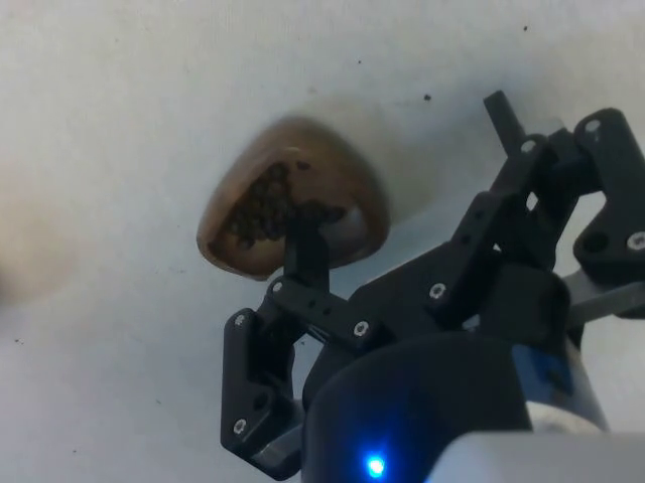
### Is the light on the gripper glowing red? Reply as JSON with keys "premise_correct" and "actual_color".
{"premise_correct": false, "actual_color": "blue"}

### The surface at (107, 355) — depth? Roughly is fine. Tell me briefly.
Somewhere near 40 centimeters.

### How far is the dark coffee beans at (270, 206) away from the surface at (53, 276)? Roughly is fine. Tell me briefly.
The distance is about 14 centimeters.

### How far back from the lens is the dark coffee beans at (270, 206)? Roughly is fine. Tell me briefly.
Close to 30 centimeters.

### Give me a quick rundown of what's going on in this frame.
A black jointed gripper is reaching in from the lower right, with one finger at a brown container holding small dark pieces. A few dark specks are scattered on the pale surface around it. A small light is lit on the gripper body near the bottom of the frame.

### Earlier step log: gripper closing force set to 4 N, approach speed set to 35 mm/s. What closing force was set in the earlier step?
The closing force was set to 4 N.

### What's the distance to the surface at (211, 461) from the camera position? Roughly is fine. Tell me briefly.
49 centimeters.

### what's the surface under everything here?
A plain whitish flat surface

